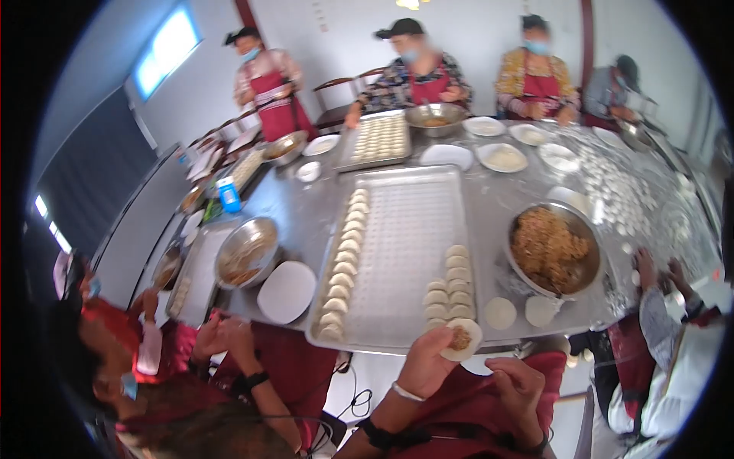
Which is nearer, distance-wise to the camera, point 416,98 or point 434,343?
point 434,343

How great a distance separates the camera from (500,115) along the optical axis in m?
1.383

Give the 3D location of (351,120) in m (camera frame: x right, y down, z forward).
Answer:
(-0.170, -0.572, 1.138)

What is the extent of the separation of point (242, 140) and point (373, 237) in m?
2.168

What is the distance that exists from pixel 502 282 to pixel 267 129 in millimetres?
1673

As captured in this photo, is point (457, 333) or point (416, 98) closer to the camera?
point (457, 333)

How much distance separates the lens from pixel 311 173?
2.972 ft

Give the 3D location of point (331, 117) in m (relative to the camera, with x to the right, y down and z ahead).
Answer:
(-0.450, -0.963, 1.840)

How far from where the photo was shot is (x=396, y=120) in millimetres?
1122

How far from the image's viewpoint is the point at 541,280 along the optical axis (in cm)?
46.8

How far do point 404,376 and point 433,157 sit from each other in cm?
72.5

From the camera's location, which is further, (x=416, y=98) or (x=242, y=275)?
(x=416, y=98)

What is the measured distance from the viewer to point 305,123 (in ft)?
5.077

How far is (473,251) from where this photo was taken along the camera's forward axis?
0.533m

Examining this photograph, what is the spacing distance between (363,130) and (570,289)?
106.4 cm

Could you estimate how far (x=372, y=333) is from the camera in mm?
498

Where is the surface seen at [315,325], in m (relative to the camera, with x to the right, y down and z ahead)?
(-0.161, 0.228, 0.513)

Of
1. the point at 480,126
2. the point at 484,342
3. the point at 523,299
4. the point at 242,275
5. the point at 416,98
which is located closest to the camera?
the point at 484,342

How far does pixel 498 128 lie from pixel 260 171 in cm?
118.6

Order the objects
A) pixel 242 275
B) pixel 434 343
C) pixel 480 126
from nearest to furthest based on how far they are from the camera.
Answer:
pixel 434 343
pixel 242 275
pixel 480 126

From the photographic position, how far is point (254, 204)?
1029 millimetres

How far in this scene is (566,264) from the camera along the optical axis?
46.3 centimetres

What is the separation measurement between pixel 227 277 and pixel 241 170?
30.40 inches
